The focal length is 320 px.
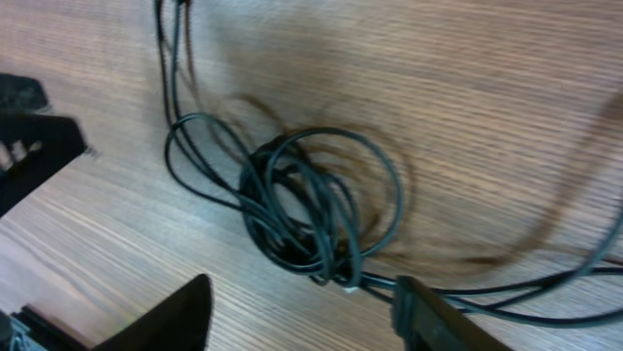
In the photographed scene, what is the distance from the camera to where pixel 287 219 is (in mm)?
205

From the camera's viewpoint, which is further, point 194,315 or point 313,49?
point 313,49

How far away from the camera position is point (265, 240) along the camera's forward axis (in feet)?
0.712

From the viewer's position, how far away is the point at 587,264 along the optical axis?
147 mm

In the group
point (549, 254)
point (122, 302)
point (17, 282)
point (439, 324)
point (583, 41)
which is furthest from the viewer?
point (17, 282)

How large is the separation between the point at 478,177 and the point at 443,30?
0.073 metres

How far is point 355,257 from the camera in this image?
18.4 cm

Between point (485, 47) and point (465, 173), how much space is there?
5.9 cm

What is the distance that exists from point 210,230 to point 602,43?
24.7 centimetres

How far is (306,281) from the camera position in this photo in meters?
0.222

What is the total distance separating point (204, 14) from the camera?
0.191 metres

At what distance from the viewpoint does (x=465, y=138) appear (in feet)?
0.508

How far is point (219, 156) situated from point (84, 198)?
18.1cm

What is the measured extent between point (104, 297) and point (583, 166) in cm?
42.9

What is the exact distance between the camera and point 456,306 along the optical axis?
0.585ft

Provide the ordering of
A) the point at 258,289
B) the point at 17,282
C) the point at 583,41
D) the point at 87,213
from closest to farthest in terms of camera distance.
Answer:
the point at 583,41 < the point at 258,289 < the point at 87,213 < the point at 17,282

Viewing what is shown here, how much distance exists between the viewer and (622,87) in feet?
0.417

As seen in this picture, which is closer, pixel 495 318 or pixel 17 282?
pixel 495 318

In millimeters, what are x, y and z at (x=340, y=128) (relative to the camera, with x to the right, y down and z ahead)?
(16, -27, 178)

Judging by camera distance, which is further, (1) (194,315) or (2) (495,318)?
(2) (495,318)

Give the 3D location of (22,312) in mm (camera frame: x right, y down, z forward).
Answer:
(-418, 199, 451)

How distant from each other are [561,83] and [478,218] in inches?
2.80

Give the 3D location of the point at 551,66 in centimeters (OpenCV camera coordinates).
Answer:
(10.2, -4.6, 13.4)
